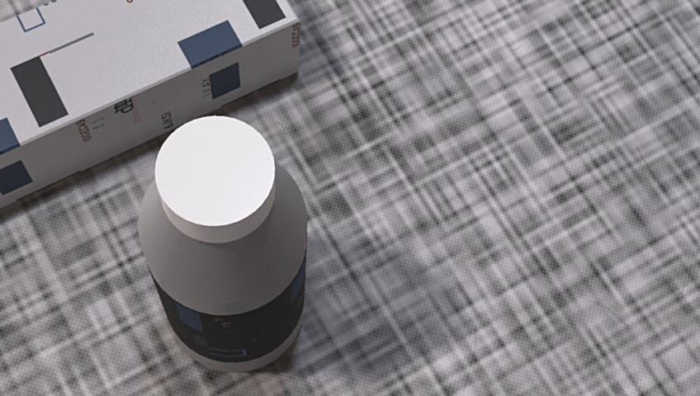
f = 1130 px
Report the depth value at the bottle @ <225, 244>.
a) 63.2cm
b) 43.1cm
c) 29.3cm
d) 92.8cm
c
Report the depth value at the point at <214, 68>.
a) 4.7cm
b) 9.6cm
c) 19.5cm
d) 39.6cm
d
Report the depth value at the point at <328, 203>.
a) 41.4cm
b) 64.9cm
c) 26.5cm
a
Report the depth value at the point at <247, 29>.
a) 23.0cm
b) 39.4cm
b
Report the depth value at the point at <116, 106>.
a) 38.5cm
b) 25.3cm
a
